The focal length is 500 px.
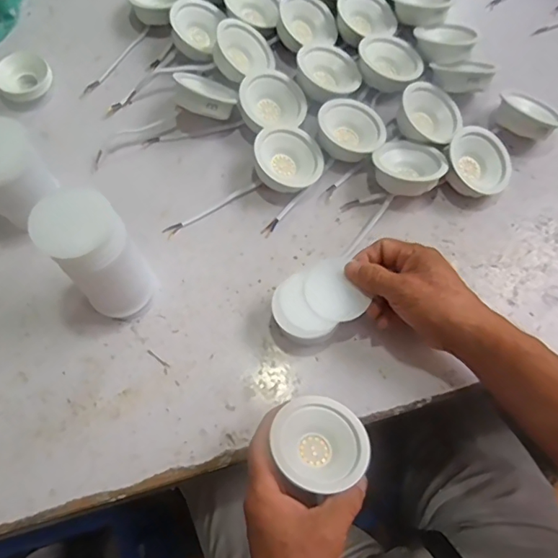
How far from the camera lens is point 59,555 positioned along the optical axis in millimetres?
788

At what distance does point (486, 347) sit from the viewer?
0.385 meters

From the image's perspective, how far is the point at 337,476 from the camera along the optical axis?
33.9cm

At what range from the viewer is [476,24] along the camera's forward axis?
63.6 cm

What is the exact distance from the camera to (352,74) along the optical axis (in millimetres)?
560

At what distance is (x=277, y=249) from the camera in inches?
19.53

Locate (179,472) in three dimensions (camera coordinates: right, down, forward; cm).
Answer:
(-8.5, 16.6, 40.8)

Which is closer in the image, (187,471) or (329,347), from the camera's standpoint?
(187,471)

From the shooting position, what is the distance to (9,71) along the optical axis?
0.542 meters

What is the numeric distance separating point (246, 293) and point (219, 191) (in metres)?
0.115

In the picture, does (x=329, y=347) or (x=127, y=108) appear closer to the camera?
(x=329, y=347)

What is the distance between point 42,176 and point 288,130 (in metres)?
0.240

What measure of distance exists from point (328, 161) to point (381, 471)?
36.7 cm

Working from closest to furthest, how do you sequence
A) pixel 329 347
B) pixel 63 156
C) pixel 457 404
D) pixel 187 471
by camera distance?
pixel 187 471 < pixel 329 347 < pixel 63 156 < pixel 457 404

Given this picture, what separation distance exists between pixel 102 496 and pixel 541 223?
19.29 inches

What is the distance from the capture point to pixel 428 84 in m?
0.548

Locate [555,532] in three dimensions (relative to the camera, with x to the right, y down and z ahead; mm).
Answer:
(273, 251, 480)

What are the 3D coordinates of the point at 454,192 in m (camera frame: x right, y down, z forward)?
(0.177, -0.086, 0.522)

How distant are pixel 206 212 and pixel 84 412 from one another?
0.226 m

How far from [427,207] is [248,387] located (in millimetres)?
260

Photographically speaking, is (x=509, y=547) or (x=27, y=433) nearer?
(x=27, y=433)

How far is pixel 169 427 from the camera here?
0.421 m

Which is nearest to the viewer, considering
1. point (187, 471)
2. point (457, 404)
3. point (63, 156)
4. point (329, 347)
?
point (187, 471)
